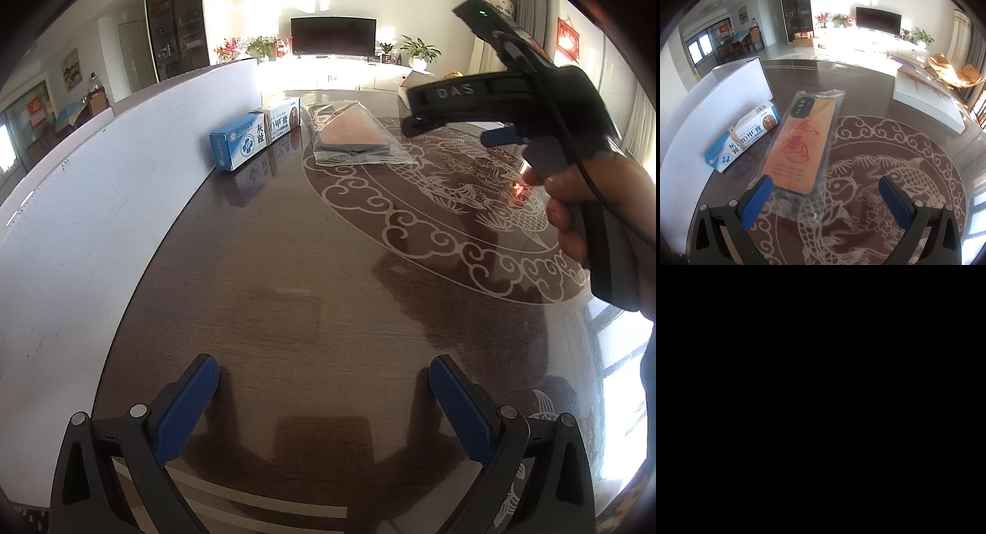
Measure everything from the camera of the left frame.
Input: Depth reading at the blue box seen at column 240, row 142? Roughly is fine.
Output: Looks like 20 centimeters.
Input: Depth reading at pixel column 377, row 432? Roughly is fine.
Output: Looks like 10 centimeters.
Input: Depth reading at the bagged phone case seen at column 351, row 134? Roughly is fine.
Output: Looks like 24 centimeters.
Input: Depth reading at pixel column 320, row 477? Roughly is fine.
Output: Looks like 9 centimeters.
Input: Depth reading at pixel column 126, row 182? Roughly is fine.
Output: Looks like 11 centimeters.
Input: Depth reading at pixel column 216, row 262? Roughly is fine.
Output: Looks like 15 centimeters.
